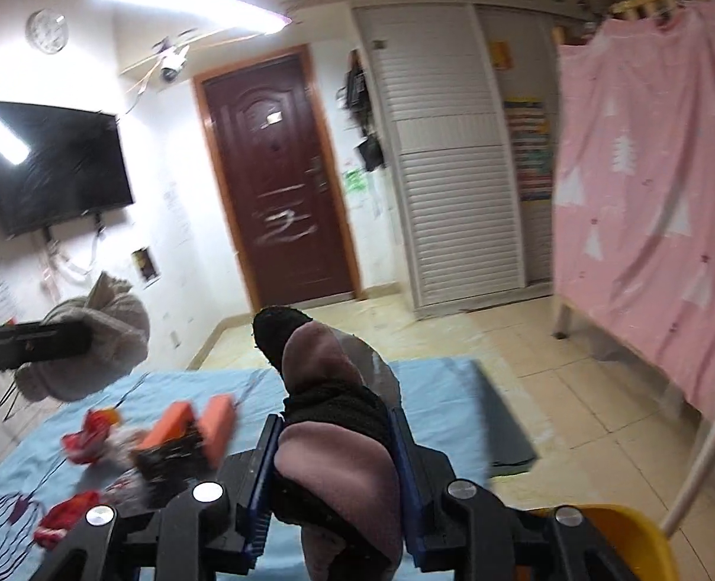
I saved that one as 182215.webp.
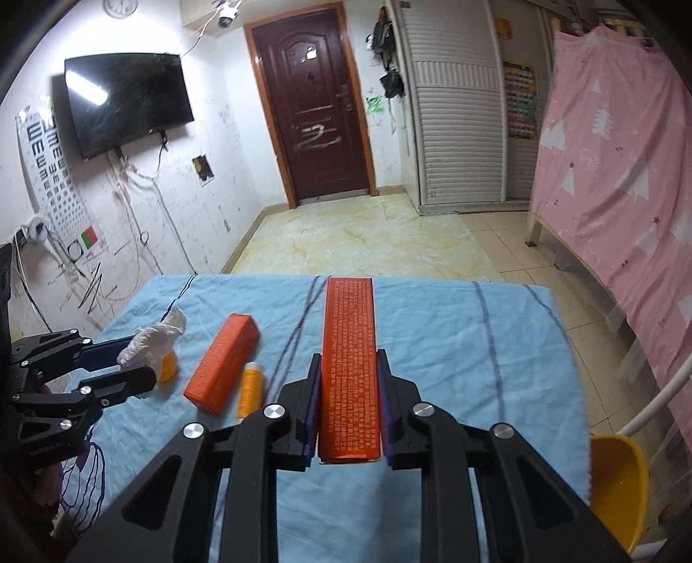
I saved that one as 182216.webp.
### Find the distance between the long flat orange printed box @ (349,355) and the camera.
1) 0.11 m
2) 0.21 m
1

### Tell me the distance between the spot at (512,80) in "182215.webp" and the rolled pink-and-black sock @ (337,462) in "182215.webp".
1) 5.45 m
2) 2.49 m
2

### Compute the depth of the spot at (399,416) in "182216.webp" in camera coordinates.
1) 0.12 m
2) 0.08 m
2

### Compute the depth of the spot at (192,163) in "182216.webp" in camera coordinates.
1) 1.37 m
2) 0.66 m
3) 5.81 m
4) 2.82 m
1

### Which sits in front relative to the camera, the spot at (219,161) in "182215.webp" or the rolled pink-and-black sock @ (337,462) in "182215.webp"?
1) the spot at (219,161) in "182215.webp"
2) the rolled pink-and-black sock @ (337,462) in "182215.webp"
2

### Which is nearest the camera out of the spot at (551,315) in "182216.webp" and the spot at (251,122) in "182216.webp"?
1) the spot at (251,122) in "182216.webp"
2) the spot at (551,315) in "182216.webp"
2

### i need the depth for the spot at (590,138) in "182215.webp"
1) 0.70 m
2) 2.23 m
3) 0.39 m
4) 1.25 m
4

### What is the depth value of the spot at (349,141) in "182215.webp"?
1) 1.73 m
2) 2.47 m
2

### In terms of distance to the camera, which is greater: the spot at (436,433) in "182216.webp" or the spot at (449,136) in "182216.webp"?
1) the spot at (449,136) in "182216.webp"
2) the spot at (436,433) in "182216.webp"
1

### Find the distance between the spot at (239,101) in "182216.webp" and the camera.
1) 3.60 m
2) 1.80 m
2

